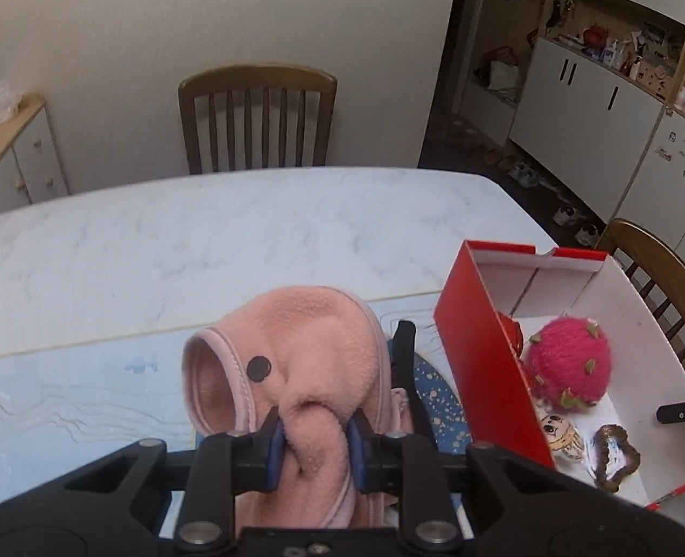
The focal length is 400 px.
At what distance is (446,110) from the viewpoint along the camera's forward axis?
2.99 m

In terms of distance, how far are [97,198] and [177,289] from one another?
0.26 metres

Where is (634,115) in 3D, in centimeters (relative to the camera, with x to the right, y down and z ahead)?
(146.8, -86.8, 150.5)

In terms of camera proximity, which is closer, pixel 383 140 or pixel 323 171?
pixel 323 171

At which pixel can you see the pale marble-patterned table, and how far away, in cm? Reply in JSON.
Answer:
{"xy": [113, 247], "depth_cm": 45.0}

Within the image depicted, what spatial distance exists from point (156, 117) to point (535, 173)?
2202mm

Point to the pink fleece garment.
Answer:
[291, 354]

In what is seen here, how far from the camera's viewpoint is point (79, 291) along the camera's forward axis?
393 mm

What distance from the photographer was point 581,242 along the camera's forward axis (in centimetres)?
191.8

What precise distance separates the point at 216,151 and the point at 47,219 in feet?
2.38

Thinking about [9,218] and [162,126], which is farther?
[162,126]

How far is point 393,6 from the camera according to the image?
102.4 cm

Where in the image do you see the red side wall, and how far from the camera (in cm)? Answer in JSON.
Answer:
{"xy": [484, 376], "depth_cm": 31.4}

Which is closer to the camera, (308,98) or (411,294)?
(411,294)

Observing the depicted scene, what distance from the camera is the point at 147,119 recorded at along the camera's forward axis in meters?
1.04

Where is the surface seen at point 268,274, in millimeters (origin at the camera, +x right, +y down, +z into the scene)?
(-82, -5, 445)

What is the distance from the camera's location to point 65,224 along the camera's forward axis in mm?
476

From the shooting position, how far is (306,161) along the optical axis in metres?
1.23

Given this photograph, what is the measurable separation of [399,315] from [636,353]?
0.28 meters

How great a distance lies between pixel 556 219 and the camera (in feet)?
6.76
